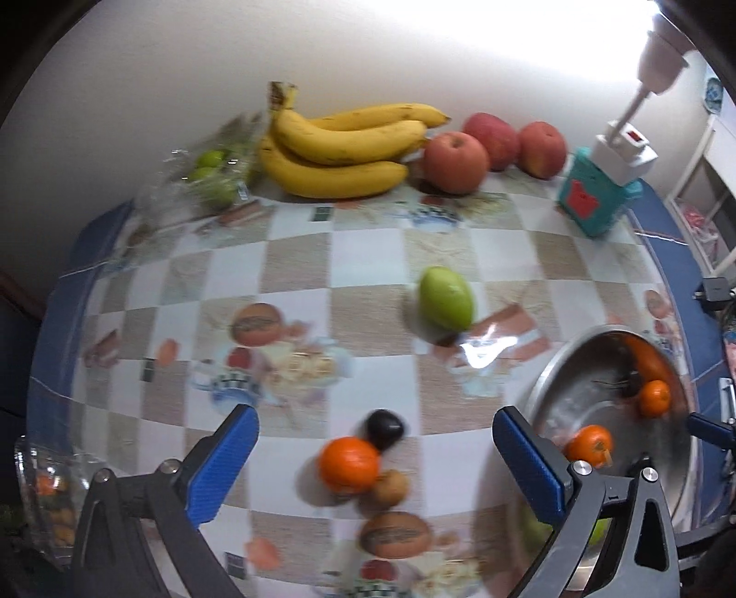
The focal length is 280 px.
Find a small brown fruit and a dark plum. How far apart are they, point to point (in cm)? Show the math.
Small brown fruit: at (390, 488), depth ≈ 15.7 cm
Dark plum: at (385, 427), depth ≈ 17.4 cm
Offset in the image plane ≈ 3.7 cm
Depth offset = 17.4 − 15.7 = 1.7 cm
Total distance = √(offset in the image plane² + depth offset²) = √(3.7² + 1.7²) = 4.1 cm
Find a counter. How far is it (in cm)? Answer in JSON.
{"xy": [299, 257], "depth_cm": 25.5}
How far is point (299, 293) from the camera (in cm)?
24.0
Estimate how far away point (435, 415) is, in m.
0.20
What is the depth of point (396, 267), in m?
0.24
